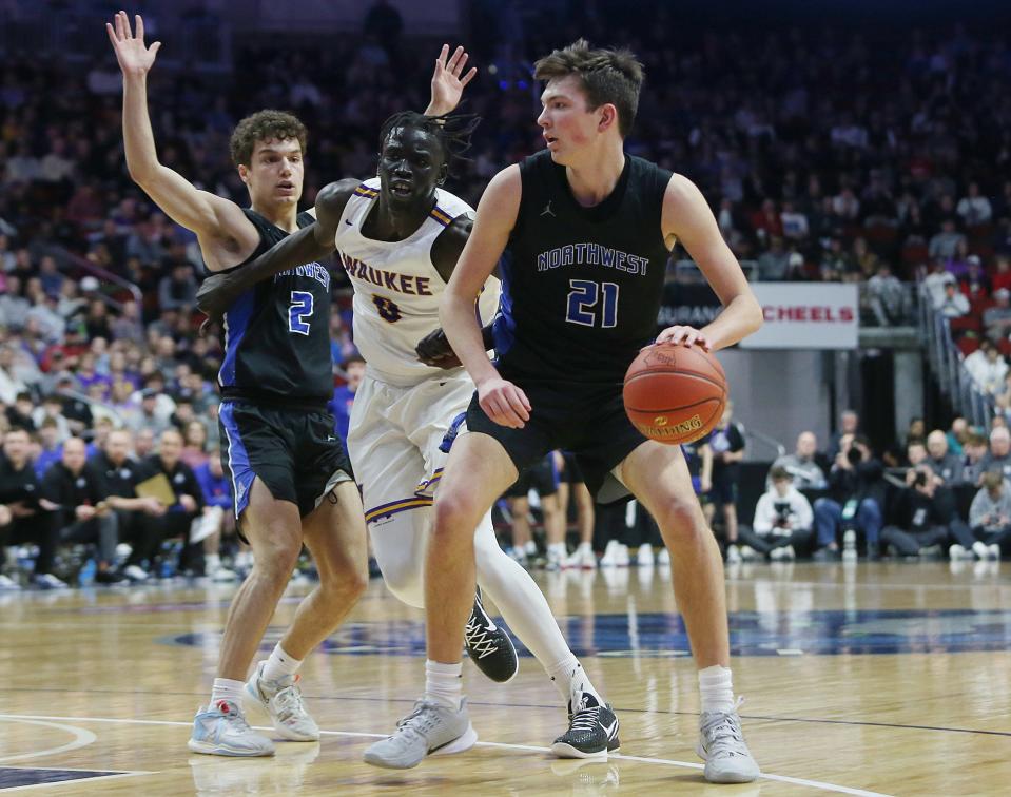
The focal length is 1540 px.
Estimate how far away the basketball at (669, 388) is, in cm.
409.4
